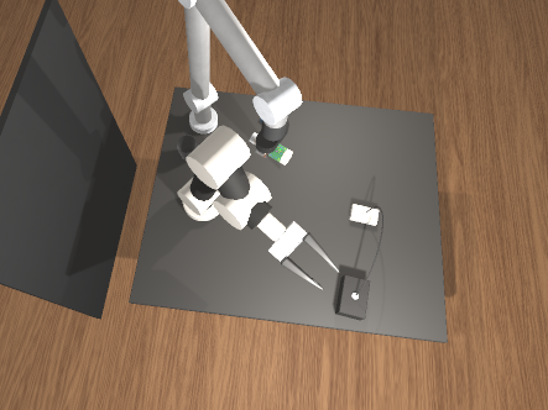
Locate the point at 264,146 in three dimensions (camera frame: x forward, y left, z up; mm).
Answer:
(1107, 28, 155)

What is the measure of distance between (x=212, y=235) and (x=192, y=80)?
500mm

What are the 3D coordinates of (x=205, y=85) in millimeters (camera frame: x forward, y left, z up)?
(1295, 214, 373)

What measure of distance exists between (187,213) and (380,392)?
4.263ft

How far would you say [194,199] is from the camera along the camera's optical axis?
4.197 ft

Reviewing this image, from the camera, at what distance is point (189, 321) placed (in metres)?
2.04

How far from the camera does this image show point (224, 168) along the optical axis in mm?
949

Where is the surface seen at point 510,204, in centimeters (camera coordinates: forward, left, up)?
(242.4, -127.5, 0.6)

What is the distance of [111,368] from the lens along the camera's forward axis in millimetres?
1933

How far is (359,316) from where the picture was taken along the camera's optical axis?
129.0cm

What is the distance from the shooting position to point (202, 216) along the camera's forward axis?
137.7 centimetres

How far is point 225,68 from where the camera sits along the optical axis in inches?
102.22

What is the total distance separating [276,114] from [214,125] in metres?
0.59

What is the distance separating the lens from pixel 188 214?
1.39 meters

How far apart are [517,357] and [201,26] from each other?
2.08 meters

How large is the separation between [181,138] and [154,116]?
110.8 cm

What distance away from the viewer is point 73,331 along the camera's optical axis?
1.97 metres
